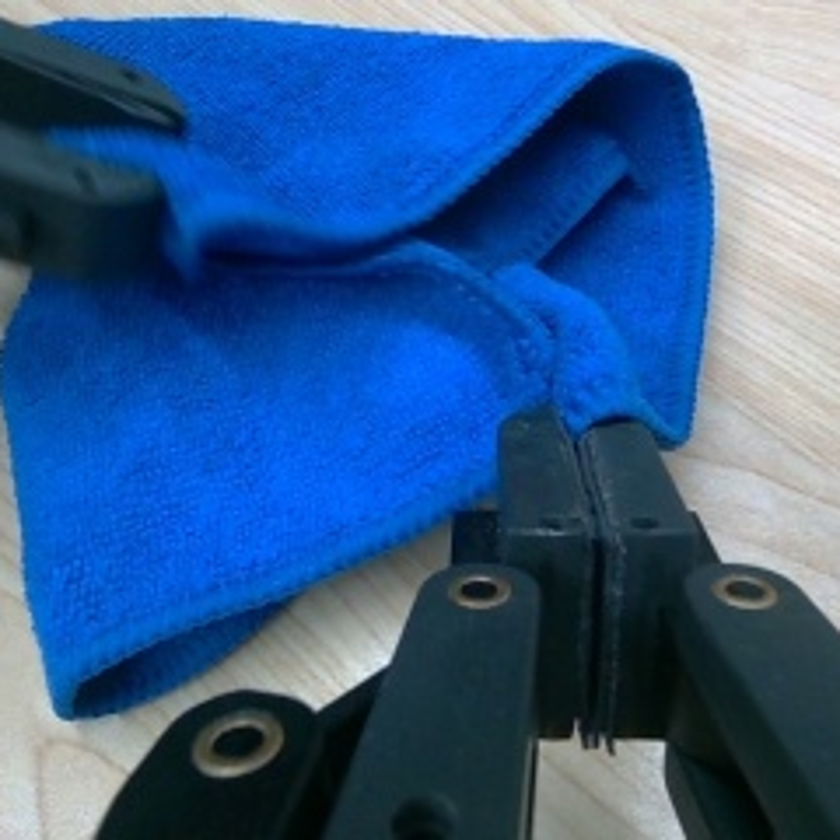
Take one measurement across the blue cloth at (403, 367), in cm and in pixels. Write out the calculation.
Physical span ≈ 14.5 cm
Opposite edges: (1, 367), (698, 367)
Span in the image = 698 − 1 = 697 px
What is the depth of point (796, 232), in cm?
17.8
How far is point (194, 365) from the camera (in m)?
0.150
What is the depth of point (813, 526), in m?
0.139
